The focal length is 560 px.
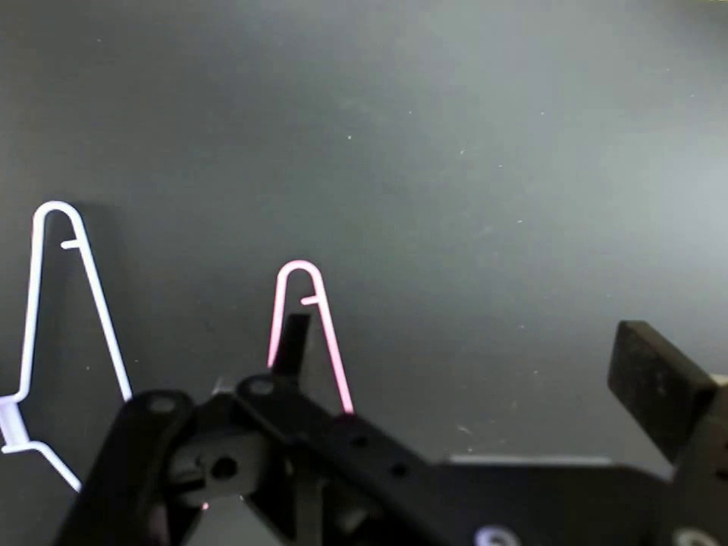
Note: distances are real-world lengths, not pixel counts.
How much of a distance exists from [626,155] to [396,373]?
287mm

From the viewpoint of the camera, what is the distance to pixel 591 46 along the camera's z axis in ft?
1.551

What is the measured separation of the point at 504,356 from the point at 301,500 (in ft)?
1.519

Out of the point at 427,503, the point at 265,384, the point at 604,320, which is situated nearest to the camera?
the point at 427,503

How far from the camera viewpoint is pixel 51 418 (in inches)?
20.94

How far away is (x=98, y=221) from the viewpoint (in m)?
0.486

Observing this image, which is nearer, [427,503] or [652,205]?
[427,503]

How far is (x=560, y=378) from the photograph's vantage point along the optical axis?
0.545 metres

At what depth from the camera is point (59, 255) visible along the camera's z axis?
0.492 metres

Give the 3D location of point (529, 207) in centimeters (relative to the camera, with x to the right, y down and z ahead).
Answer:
(14.9, -5.9, 50.3)

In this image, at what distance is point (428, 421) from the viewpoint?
55.0 centimetres

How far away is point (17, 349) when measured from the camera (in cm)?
51.0

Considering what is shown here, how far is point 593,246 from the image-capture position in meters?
0.515

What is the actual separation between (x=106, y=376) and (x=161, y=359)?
56 millimetres

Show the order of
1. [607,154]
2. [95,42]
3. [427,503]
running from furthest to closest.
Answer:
[607,154]
[95,42]
[427,503]

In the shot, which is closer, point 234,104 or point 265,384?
point 265,384

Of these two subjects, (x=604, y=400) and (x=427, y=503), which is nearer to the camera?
(x=427, y=503)

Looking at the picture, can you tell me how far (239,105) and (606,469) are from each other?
1.439ft

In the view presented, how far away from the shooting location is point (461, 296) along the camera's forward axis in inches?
20.46

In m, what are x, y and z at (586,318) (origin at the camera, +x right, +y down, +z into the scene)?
(0.212, 0.044, 0.531)

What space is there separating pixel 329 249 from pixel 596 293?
25.5 centimetres

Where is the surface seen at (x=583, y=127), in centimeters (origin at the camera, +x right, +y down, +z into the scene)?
(19.2, -12.8, 48.9)

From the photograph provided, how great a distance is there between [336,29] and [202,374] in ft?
1.085
